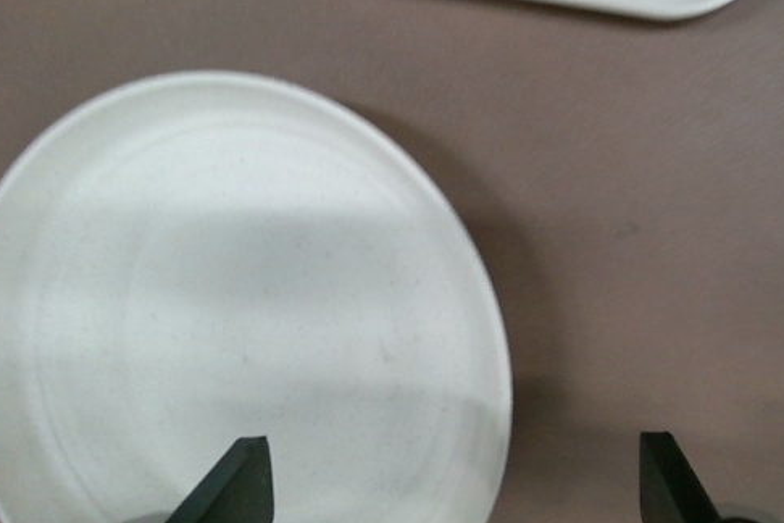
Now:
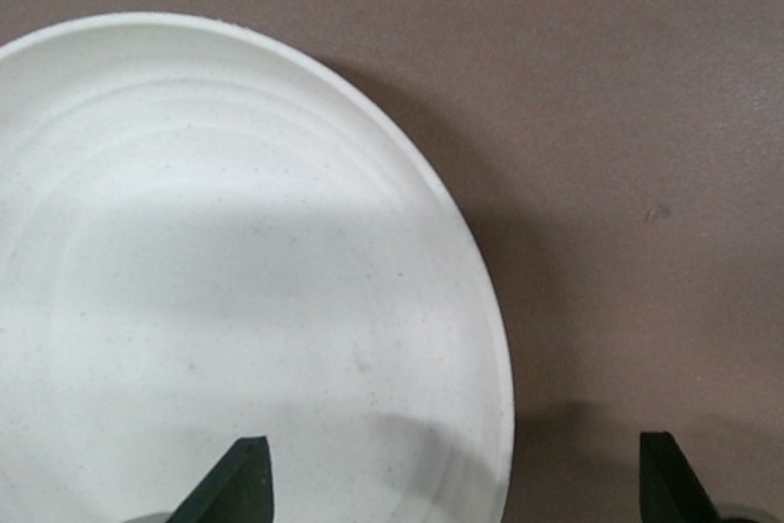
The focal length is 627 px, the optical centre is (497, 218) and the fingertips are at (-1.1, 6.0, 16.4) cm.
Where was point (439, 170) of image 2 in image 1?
[449, 194]
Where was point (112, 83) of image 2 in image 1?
[178, 125]
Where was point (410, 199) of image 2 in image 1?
[425, 219]
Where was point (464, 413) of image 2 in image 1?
[471, 395]
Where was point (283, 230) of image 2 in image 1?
[320, 244]
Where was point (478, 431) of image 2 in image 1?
[482, 409]
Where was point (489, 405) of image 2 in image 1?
[491, 388]
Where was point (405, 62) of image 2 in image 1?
[419, 106]
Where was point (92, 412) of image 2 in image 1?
[161, 396]
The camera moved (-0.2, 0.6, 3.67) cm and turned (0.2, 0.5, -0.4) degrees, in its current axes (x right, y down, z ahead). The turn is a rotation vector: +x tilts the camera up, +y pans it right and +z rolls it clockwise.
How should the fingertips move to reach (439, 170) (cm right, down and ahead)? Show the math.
Match in image 1: (449, 194)
Lens distortion: small
With the camera's turn undone = (449, 194) rotated by (-0.2, -0.5, 0.4) degrees = (444, 196)
Disparity in y = 196 − 170 = 26 px
Pixels from centre = 196 − 218 = -22 px
Depth = (focal length × move down − pixels from centre × move ahead) / disparity = (627 × 0.6 − (-22) × 3.67) / 26 = (376.2 − (-80.74)) / 26 = 456.94 / 26 = 17.6 cm
Right of the camera = (x − centre x) × depth / focal length = (439 − 497) × 17.6 / 627 = -1.6 cm
Down from the camera = (y − centre y) × depth / focal length = (170 − 218) × 17.6 / 627 = -1.3 cm
Offset = (right, down, depth) − fingertips = (-1.6, -1.3, 17.6) − (-1.1, 6.0, 16.4) = (-0.5, -7.3, 1.2) cm
Between the fingers? no
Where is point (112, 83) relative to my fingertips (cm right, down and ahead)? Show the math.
Match in image 1: (178, 125)
Lens distortion: small
With the camera's turn undone = (178, 125) rotated by (-0.2, -0.5, 0.4) degrees = (172, 125)
Disparity in x = 172 − 112 = 60 px
Pixels from centre = 172 − 497 = -325 px
Depth = (focal length × move right − pixels from centre × move ahead) / disparity = (627 × (-0.2) − (-325) × 3.67) / 60 = (-125.4 − (-1192.75)) / 60 = 1067.35 / 60 = 17.8 cm
Right of the camera ≈ -11.1 cm
Down from the camera ≈ -3.9 cm
Offset = (right, down, depth) − fingertips = (-11.1, -3.9, 17.8) − (-1.1, 6.0, 16.4) = (-10.0, -9.9, 1.4) cm
Between the fingers? no
